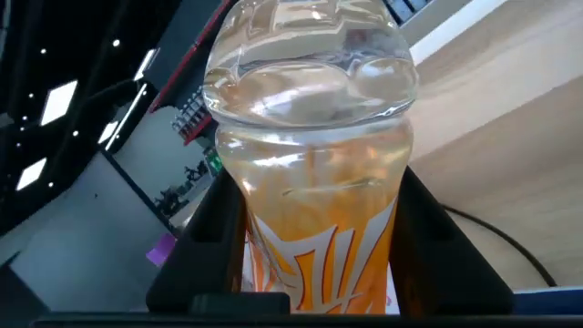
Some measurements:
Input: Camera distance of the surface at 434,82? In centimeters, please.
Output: 40.6 cm
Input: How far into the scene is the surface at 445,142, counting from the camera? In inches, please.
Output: 17.7 in
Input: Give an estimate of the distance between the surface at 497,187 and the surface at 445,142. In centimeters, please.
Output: 13.3 cm
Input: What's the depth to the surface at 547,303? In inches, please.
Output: 6.3 in
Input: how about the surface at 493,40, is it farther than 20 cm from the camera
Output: yes
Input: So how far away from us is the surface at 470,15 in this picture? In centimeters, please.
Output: 27.2 cm
